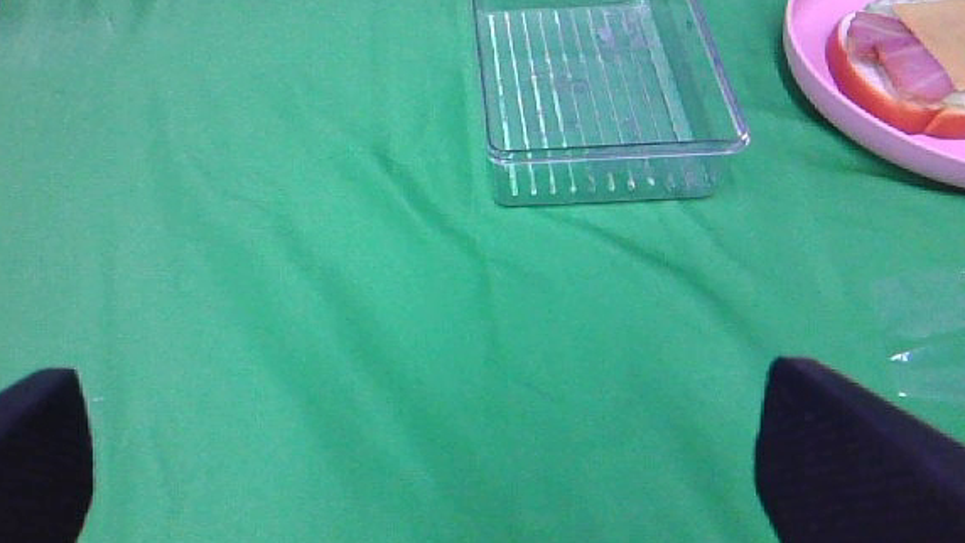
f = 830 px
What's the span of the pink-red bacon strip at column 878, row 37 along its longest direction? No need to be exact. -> about 7 cm
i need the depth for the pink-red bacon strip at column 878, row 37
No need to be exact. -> about 50 cm
